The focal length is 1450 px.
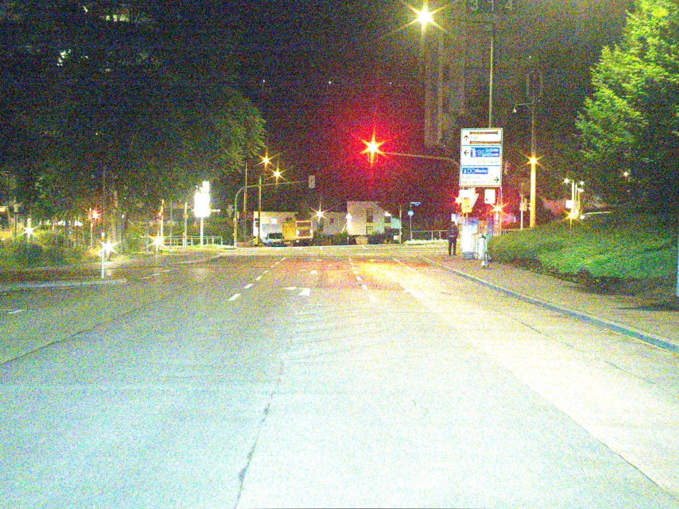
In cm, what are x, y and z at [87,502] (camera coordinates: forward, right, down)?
(790, -137, 134)

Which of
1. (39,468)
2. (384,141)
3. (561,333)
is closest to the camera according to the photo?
(39,468)

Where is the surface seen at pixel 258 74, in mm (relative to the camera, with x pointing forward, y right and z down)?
(62402, -3484, -7659)

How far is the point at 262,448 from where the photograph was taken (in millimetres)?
10002

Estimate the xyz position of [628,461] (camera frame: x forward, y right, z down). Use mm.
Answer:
(9680, 1927, 1374)

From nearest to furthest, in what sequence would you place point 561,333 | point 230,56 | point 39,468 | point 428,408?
point 39,468 < point 428,408 < point 561,333 < point 230,56

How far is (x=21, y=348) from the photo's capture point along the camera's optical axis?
17587 millimetres

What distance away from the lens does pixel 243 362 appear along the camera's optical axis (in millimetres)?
16114

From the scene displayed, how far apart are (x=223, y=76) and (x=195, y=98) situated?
113 inches

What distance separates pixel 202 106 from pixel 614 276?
26098 mm

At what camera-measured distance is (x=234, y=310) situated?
2508 cm

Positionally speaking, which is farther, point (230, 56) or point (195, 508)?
point (230, 56)

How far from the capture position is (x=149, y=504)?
7859 mm

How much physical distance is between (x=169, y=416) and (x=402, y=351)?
21.2 feet

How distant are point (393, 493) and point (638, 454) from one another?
2424 millimetres

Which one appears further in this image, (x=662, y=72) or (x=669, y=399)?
(x=662, y=72)

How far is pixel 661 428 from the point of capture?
37.0ft

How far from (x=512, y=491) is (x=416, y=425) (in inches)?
107

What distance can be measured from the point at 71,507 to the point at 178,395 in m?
5.11

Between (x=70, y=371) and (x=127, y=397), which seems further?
(x=70, y=371)

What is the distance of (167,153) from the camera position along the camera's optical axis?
62.5m

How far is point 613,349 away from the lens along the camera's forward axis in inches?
748

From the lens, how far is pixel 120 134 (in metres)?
59.9
